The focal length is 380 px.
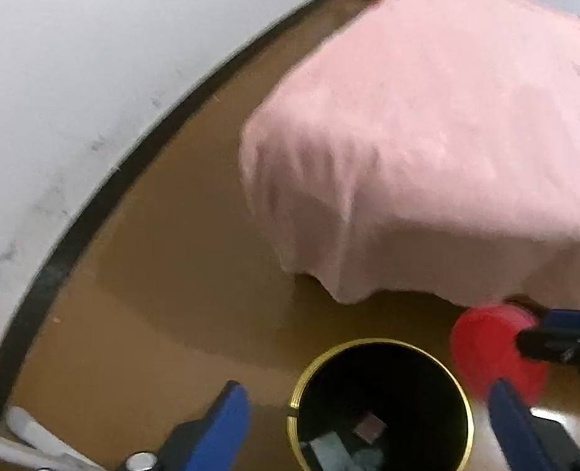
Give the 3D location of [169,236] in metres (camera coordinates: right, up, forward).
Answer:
(-0.301, 0.003, 0.921)

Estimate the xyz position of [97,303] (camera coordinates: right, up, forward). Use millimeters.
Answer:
(-459, -141, 805)

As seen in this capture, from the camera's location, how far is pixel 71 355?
2.377 feet

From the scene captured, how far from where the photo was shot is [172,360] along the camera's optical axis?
719 mm

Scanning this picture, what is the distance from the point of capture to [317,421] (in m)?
0.561

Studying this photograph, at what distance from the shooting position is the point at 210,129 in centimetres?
119.9

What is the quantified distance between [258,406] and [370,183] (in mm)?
452

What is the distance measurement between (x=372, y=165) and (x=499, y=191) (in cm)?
17.2

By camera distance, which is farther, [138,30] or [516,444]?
[138,30]

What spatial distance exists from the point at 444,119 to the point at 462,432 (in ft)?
1.533

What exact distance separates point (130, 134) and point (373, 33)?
2.253 ft

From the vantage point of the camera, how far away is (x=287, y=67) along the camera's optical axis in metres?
1.483

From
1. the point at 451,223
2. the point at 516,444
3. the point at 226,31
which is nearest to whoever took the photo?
the point at 516,444

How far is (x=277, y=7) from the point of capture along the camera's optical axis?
5.163ft

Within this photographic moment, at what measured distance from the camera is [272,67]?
1.482 metres

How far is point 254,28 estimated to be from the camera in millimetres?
1455

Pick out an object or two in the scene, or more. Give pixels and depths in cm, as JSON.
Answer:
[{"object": "wooden floor", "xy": [126, 317], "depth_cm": 78.1}, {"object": "bin", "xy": [379, 426], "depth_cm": 56.3}, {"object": "crumpled pale-blue cloth", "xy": [366, 465], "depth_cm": 52.2}]

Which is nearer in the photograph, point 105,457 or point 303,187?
point 303,187
